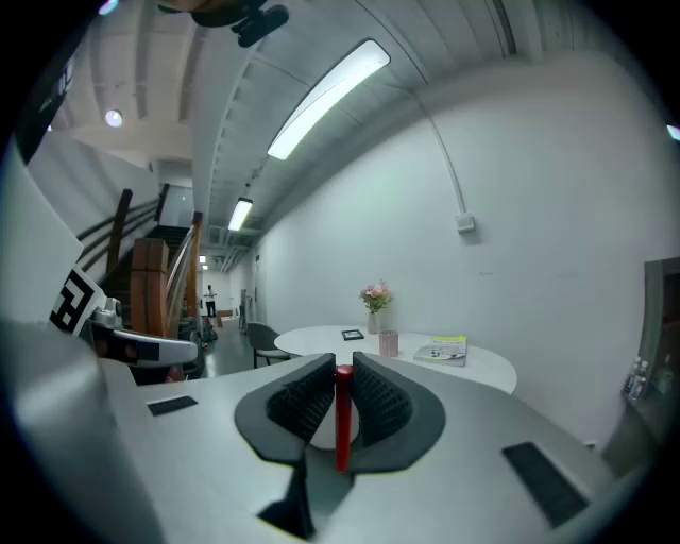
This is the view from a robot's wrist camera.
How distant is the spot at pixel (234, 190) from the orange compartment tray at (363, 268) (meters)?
Not found.
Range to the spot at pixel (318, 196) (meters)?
1.7
